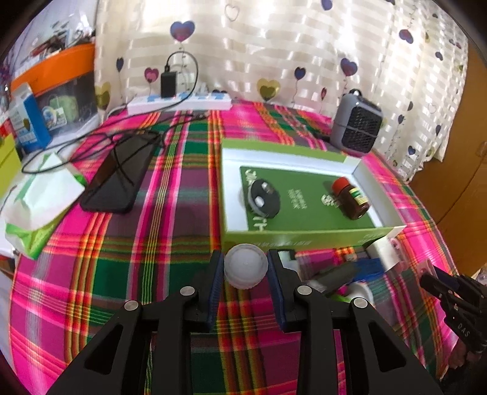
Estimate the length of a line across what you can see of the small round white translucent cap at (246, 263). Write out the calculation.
Physical size ≈ 2.9 cm
Edges: (246, 243), (246, 289)
Size in pixels = 289 − 243 = 46 px
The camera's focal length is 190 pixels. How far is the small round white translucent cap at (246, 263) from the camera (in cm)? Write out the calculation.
Distance = focal length × physical size ÷ size in pixels = 190 × 2.9 ÷ 46 = 12.0 cm
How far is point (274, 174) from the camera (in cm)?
25.2
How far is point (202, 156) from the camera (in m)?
0.257
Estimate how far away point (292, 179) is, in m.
0.250
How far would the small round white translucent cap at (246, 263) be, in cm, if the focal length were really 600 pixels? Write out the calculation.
Distance = focal length × physical size ÷ size in pixels = 600 × 2.9 ÷ 46 = 37.8 cm
